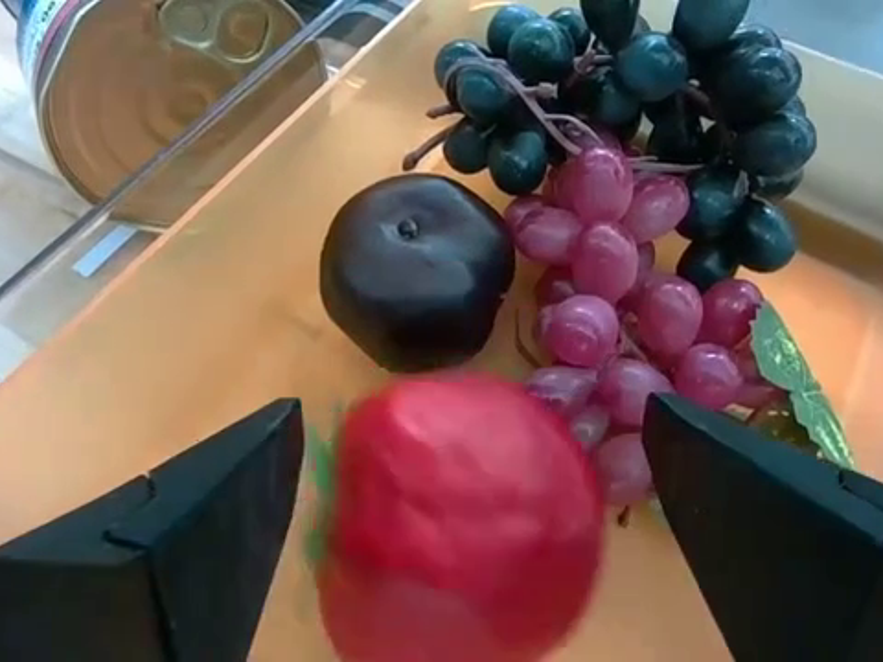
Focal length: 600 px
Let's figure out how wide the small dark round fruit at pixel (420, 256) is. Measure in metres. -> 0.050 m.
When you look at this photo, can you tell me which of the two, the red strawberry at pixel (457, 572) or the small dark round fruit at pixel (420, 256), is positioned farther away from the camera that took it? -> The small dark round fruit.
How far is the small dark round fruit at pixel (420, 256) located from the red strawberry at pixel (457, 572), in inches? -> 3.0 in.
